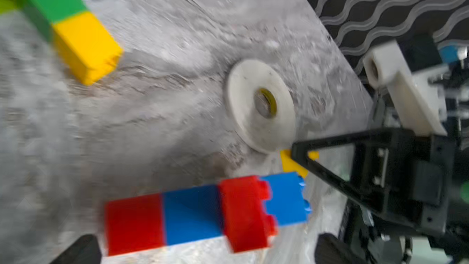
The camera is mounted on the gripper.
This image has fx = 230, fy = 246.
To get the yellow brick at column 87, row 48 sliding away from the red-and-blue lego bar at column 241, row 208, which side of it do I hit, right or left, camera view? -> right
Suppose a calibration error shifted a marker from the yellow brick at column 87, row 48 to the red-and-blue lego bar. In which direction is the shift, left or right? -> right
If the gripper visits the white disc and then comes home, is the outward part of the trip rightward as seen from the wrist camera? -> yes
Suppose a person claims the yellow brick at column 87, row 48 is farther from the lens than the white disc. Is that person wrong or right? -> wrong
